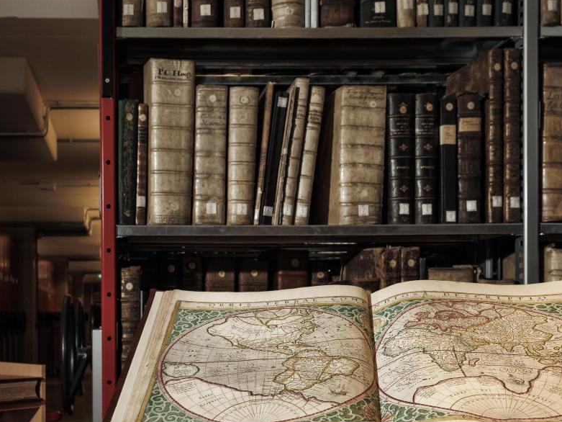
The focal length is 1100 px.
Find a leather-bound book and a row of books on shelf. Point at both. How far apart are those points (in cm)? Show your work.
Leather-bound book: pixel (511, 137), depth: about 216.7 cm
Row of books on shelf: pixel (324, 151), depth: about 227.4 cm
Offset in the image plane: about 36.5 cm
Depth offset = 227.4 - 216.7 = 10.7 cm
Distance = sqrt(offset in the image plane^2 + depth offset^2) = sqrt(36.5^2 + 10.7^2) = 38.0 cm
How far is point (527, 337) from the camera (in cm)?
149.0
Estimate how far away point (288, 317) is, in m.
1.542
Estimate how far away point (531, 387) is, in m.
1.426
